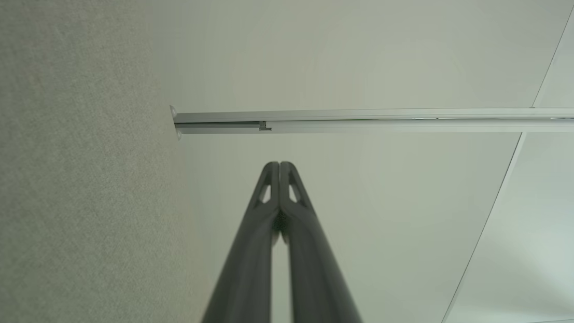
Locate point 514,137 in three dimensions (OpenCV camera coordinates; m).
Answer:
(0.659, -0.069, 0.725)

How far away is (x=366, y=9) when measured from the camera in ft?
1.88

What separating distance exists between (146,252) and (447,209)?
0.88 meters

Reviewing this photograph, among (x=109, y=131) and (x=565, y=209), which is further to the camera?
(x=565, y=209)

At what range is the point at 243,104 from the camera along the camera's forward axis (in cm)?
68.3

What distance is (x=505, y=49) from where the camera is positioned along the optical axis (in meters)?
0.61

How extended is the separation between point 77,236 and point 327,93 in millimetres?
596

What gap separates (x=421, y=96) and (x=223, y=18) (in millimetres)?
539

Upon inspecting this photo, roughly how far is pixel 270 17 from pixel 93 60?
467mm

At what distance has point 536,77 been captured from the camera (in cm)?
63.9

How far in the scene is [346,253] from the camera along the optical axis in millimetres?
939

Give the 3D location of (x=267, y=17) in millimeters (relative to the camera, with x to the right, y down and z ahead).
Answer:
(-46, -338, 583)

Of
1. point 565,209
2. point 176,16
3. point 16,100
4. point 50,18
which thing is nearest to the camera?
point 16,100

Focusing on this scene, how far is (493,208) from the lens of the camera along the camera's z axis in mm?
842

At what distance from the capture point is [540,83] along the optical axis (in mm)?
645

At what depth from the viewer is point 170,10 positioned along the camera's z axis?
1.887 feet

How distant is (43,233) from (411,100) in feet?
2.43

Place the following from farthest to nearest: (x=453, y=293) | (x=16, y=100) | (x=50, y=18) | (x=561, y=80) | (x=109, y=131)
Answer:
1. (x=453, y=293)
2. (x=561, y=80)
3. (x=109, y=131)
4. (x=50, y=18)
5. (x=16, y=100)

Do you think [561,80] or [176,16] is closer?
[176,16]

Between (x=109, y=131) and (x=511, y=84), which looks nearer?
(x=109, y=131)

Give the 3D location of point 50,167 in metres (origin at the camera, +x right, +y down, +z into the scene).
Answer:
(-0.164, 0.004, 0.170)

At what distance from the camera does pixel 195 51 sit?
0.62m

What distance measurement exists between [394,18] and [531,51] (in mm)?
365
